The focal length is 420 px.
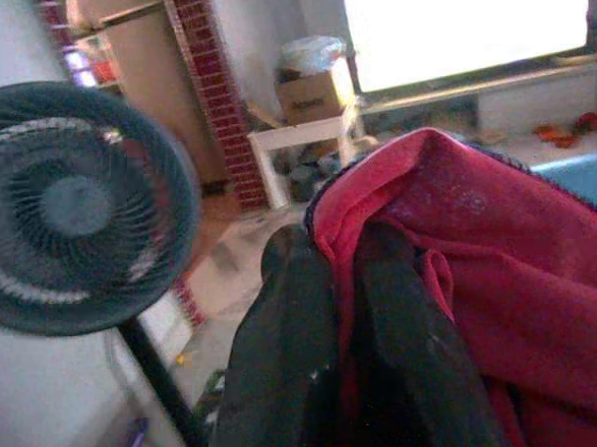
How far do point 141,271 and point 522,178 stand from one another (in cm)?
46.0

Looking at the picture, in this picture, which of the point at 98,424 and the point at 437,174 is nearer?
the point at 437,174

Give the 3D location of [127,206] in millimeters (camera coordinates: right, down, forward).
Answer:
(-199, -20, 479)

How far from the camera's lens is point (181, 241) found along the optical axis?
1.619 feet

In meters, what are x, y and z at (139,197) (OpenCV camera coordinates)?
(-0.188, -0.031, 0.487)

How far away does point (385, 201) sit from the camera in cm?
8.4

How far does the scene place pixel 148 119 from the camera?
0.480 metres

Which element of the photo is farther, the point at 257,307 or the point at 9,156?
the point at 9,156

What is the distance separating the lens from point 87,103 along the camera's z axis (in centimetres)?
45.8

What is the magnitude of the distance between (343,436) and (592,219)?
0.232ft

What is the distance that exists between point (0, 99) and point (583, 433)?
0.524 m

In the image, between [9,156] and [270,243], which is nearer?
[270,243]

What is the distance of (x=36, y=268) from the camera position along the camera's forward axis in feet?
1.422

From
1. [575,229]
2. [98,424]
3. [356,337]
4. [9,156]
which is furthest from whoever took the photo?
[98,424]

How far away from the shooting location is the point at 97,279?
46.3cm

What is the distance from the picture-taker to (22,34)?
0.913 meters

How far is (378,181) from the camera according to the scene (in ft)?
0.263

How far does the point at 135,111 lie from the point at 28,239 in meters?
0.179

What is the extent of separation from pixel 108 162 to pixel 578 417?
0.495 metres

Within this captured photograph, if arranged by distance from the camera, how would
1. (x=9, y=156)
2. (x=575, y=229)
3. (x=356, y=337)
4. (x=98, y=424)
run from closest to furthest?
(x=356, y=337)
(x=575, y=229)
(x=9, y=156)
(x=98, y=424)

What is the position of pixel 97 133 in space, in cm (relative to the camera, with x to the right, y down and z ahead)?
(-23.1, -10.3, 47.0)

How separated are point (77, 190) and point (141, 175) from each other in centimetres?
7.4

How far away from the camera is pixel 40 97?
0.437 metres
